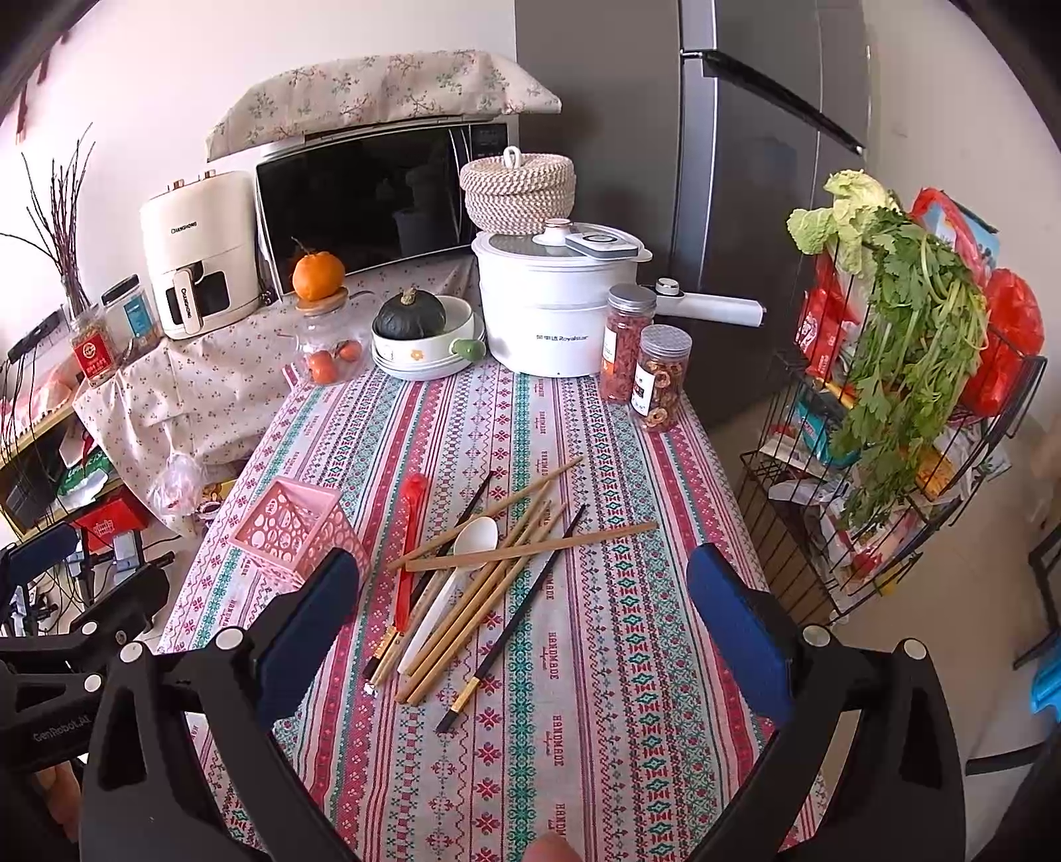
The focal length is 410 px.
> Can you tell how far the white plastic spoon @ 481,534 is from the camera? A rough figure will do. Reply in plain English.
About 368 millimeters.
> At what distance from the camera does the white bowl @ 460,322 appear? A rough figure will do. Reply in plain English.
Estimated at 574 millimeters.
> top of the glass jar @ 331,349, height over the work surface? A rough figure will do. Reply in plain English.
Its top is 128 millimeters up.
